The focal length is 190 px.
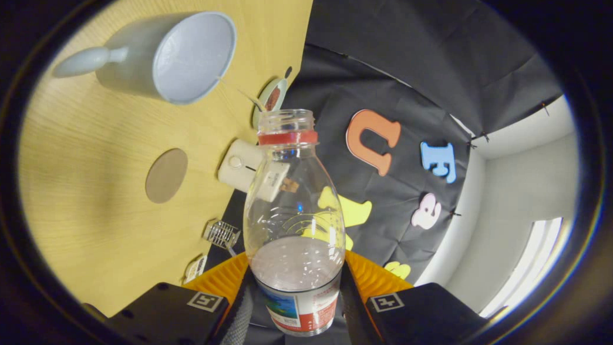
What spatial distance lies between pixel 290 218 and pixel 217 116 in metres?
0.342

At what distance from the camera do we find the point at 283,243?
0.092 m

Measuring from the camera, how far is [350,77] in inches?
34.29

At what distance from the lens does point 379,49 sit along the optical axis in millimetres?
723

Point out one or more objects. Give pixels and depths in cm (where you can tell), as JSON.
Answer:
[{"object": "round brown coaster", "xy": [167, 174], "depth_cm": 26.6}, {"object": "white room wall", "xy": [515, 192]}, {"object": "table", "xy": [93, 192]}, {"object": "bright window", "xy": [533, 263]}, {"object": "bottle", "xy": [295, 221], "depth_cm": 9.2}, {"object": "cup", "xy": [175, 57]}]

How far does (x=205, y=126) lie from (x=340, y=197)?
684 mm

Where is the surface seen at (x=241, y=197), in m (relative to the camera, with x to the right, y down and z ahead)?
(-0.271, 0.117, 0.760)

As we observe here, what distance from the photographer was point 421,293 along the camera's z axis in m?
0.062

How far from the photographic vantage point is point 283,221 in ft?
0.302

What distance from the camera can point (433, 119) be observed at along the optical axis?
3.246 feet

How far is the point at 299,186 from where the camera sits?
3.73 inches

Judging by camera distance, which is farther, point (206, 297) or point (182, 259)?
point (182, 259)

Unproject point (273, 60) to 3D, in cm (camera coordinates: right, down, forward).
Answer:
(-8.1, -33.3, 41.3)

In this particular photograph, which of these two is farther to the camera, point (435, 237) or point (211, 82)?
point (435, 237)

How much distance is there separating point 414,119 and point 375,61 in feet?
1.440

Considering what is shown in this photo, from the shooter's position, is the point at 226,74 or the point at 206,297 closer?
the point at 206,297

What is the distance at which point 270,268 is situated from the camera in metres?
0.092

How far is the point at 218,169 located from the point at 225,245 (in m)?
0.286
